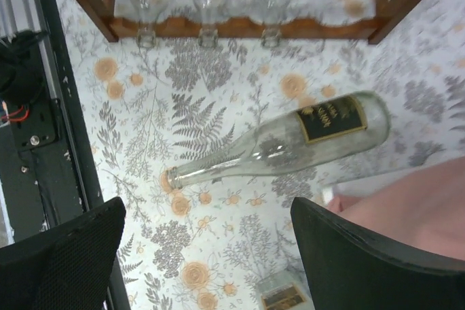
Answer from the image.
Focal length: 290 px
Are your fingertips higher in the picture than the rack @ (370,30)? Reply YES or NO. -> NO.
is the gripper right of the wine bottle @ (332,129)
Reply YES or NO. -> NO
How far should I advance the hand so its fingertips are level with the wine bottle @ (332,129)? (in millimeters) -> Approximately 202 mm.
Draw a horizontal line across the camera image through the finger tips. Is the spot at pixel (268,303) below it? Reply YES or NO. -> YES.
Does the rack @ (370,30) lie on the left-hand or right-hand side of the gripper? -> Pretty sure it's right.
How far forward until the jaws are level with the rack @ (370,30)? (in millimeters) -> The rack @ (370,30) is 352 mm ahead.
